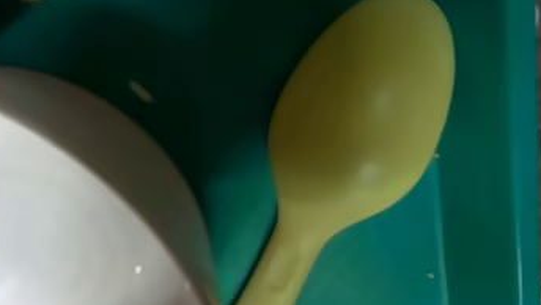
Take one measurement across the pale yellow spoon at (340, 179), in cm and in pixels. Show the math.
Physical size: about 3.0 cm
Edge pixels: (269, 134), (385, 208)
Apparent size = sqrt((385 - 269)^2 + (208 - 134)^2) = 138 px
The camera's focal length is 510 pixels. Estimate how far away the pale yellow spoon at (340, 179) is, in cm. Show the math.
Distance from the camera = focal length * physical size / apparent size = 510 * 3.0 / 138 = 11.1 cm
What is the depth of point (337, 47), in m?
0.103
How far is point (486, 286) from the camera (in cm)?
11.7
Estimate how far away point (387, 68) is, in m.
0.099
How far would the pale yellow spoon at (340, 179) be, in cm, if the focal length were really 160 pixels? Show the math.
Distance from the camera = focal length * physical size / apparent size = 160 * 3.0 / 138 = 3.5 cm
